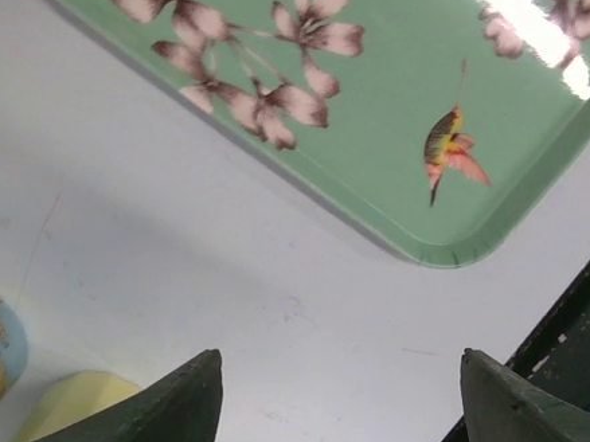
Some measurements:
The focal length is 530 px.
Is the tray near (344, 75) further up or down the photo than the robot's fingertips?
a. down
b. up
b.
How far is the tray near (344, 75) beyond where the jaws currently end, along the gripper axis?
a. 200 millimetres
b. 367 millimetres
a.
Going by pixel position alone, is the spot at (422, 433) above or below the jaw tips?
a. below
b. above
a.
